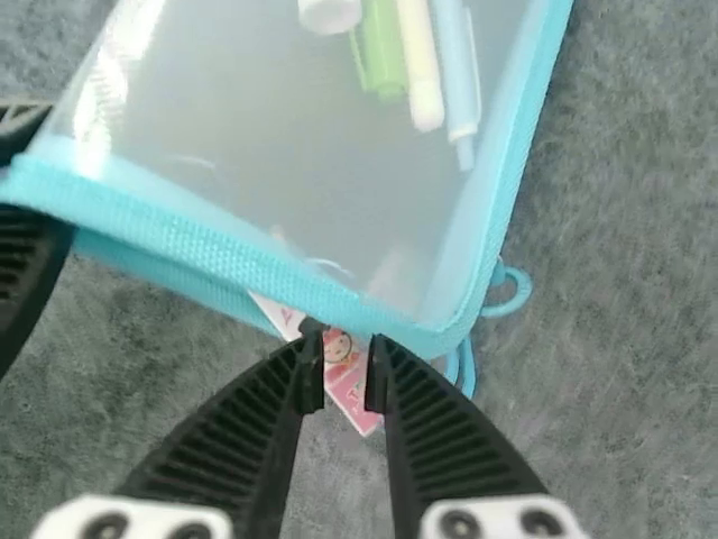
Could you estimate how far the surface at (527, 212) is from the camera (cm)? 22.9 cm.
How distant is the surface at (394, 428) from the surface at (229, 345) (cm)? 14.6 cm.
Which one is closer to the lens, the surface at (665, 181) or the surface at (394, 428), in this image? The surface at (394, 428).
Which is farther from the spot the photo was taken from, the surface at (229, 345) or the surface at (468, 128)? The surface at (229, 345).
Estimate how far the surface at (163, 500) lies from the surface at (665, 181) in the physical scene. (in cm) 24.0 cm.
